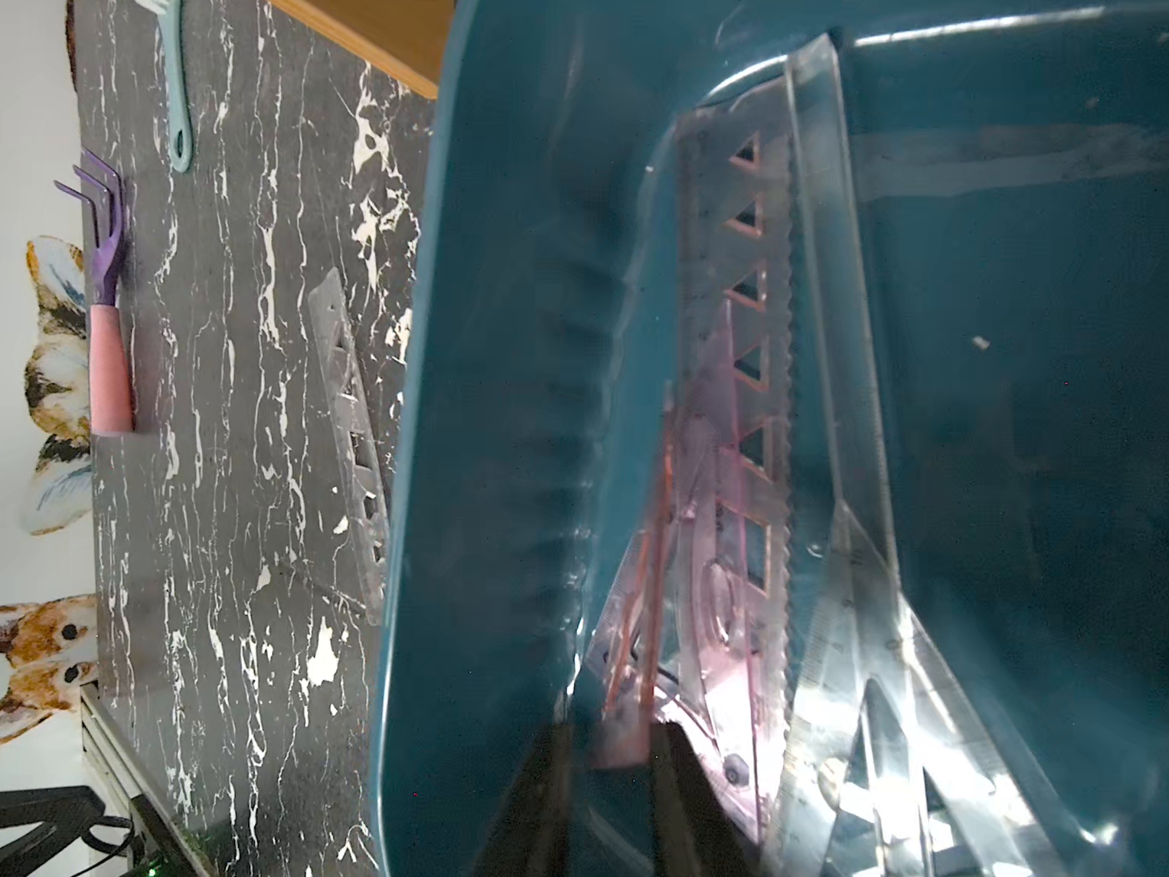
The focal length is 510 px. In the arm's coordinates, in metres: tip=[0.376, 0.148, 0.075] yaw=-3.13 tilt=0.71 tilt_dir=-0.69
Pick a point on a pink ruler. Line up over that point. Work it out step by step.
Pink ruler: pixel (644, 627)
Spot straight below the gripper: (725, 650)
Error right in the image: about -0.025 m
Error up in the image: about 0.001 m
Image right, in the arm's axes = (cos(yaw), sin(yaw)) = (cos(-3.13), sin(-3.13)) = (-1.000, -0.012)
Image up, in the arm's axes = (-sin(yaw), cos(yaw)) = (0.012, -1.000)
Move = error right * image right + error up * image up = -0.025 * (-1.000, -0.012) + 0.001 * (0.012, -1.000) = (0.025, -0.001) m
New position = tip + move = (0.376, 0.148) + (0.025, -0.001) = (0.401, 0.147) m
Distance to move = sqrt(0.025^2 + (-0.001)^2) = 0.025 m
Lined up before the move (within 0.02 m)? 0.025 >= 0.02, so no
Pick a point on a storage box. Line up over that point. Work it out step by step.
Storage box: pixel (501, 307)
Spot straight below the gripper: (725, 650)
Error right in the image: about -0.041 m
Error up in the image: about 0.083 m
Image right, in the arm's axes = (cos(yaw), sin(yaw)) = (cos(-3.13), sin(-3.13)) = (-1.000, -0.012)
Image up, in the arm's axes = (-sin(yaw), cos(yaw)) = (0.012, -1.000)
Move = error right * image right + error up * image up = -0.041 * (-1.000, -0.012) + 0.083 * (0.012, -1.000) = (0.042, -0.083) m
New position = tip + move = (0.376, 0.148) + (0.042, -0.083) = (0.418, 0.065) m
Distance to move = sqrt(0.042^2 + (-0.083)^2) = 0.093 m
Lined up before the move (within 0.02 m)? 0.093 >= 0.02, so no
